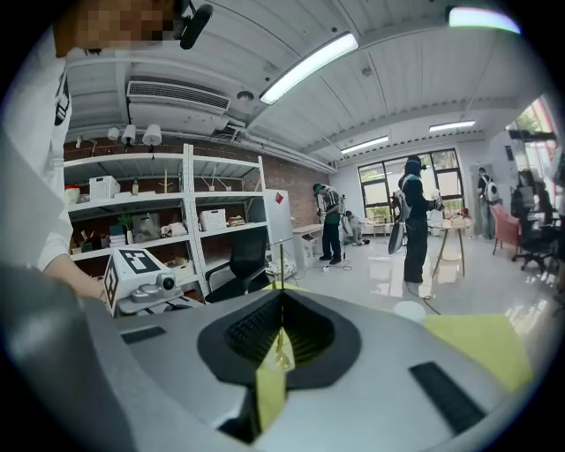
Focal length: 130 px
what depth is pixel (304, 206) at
3.46 m
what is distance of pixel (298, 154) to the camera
2.77 m
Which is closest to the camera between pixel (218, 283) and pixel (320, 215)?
pixel (218, 283)
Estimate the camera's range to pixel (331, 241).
2.43 m
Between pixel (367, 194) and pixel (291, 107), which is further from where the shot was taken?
pixel (367, 194)
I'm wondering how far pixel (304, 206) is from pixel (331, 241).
1.36 m
